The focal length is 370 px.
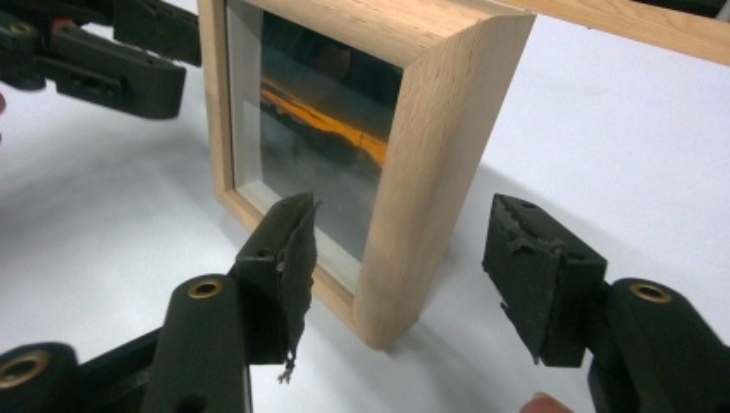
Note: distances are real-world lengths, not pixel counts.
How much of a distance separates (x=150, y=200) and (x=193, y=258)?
0.06 metres

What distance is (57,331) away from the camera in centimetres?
17.6

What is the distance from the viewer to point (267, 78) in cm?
15.3

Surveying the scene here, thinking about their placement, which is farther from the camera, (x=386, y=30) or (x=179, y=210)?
(x=179, y=210)

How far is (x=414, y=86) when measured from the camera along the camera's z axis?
0.299 feet

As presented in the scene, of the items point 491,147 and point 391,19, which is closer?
point 391,19

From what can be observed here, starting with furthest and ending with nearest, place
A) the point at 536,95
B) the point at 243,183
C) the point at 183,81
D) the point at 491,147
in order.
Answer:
the point at 536,95 → the point at 491,147 → the point at 243,183 → the point at 183,81

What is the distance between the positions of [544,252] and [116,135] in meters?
0.29

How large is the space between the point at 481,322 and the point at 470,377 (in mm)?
23

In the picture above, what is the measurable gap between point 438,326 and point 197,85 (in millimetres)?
253

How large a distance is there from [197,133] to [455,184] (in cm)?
21.3

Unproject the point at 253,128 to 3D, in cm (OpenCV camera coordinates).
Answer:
(-5.0, -3.6, 16.9)

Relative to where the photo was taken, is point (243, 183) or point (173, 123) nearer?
point (243, 183)

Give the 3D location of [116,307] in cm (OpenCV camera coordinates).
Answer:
(-12.0, 4.9, 18.0)

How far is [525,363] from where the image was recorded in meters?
0.14

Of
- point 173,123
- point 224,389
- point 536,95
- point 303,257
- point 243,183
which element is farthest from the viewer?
point 173,123

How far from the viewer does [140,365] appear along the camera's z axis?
0.06m

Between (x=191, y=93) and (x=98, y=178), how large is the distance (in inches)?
3.54

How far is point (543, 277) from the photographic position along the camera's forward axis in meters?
0.07

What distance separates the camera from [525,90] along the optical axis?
23.8cm

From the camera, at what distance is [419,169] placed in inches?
3.94

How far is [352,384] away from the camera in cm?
14.6

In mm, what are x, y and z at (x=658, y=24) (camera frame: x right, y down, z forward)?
(234, -145, 294)
